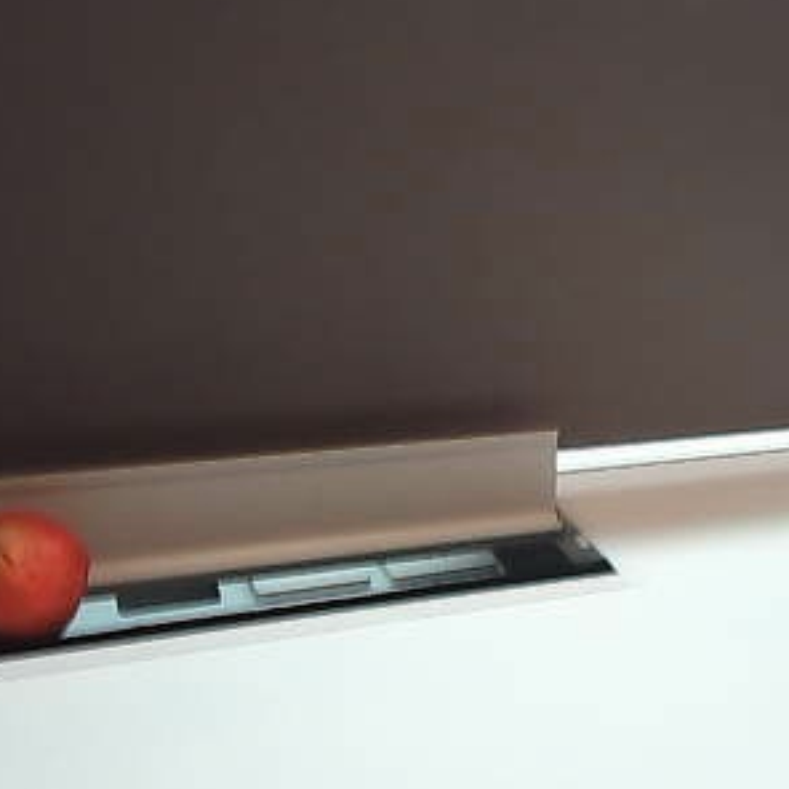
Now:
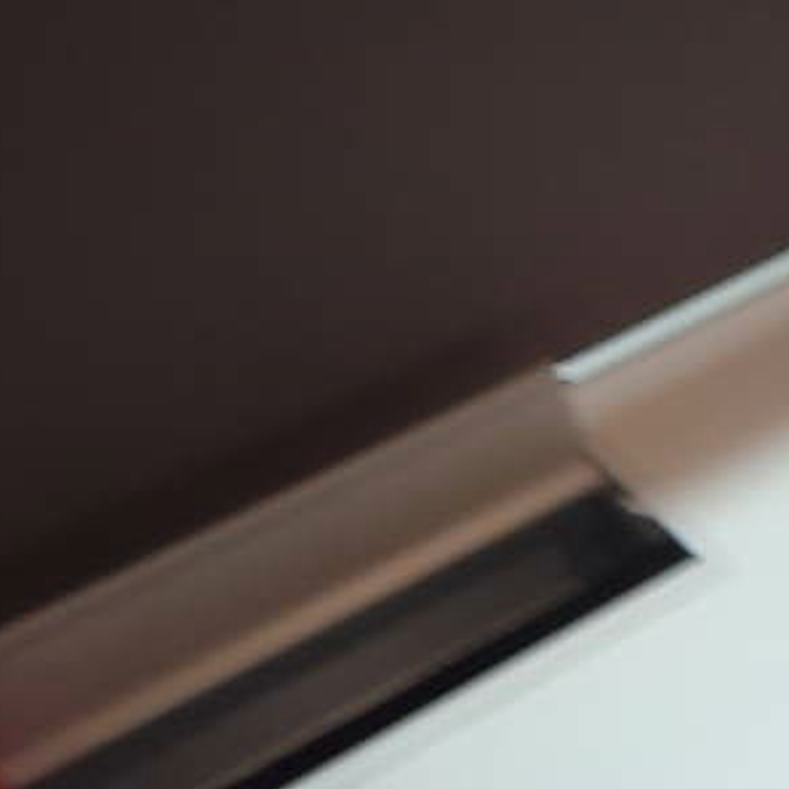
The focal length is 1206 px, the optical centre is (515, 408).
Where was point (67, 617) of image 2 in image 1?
[170, 471]
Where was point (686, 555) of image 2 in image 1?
[610, 570]
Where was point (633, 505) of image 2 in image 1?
[582, 540]
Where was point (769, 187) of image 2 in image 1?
[732, 372]
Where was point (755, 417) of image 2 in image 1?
[684, 518]
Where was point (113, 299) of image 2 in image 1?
[286, 265]
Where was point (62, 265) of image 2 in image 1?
[267, 229]
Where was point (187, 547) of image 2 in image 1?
[266, 456]
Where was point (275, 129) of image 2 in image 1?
[427, 194]
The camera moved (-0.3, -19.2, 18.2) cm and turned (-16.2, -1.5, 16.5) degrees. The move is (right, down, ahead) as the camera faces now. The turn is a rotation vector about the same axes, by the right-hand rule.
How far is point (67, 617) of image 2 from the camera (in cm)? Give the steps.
In image 1: (170, 471)
Lens distortion: small
With the camera's turn undone = (170, 471) rotated by (16.2, 1.5, -16.5) degrees = (182, 224)
Shift in y = 224 - 617 = -393 px
Pixels from centre = 224 - 408 = -184 px
Depth = (focal length * move down - pixels from centre * move ahead) / shift = (1206 * (-19.2) - (-184) * 18.2) / (-393) = (-23155.2 - (-3348.8)) / (-393) = -19806.4 / (-393) = 50.4 cm
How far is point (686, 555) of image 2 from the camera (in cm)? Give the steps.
In image 1: (610, 570)
Lens distortion: small
With the camera's turn undone = (610, 570) rotated by (16.2, 1.5, -16.5) degrees = (635, 193)
Shift in y = 193 - 555 = -362 px
Pixels from centre = 193 - 408 = -215 px
Depth = (focal length * move down - pixels from centre * move ahead) / shift = (1206 * (-19.2) - (-215) * 18.2) / (-362) = (-23155.2 - (-3913)) / (-362) = -19242.2 / (-362) = 53.2 cm
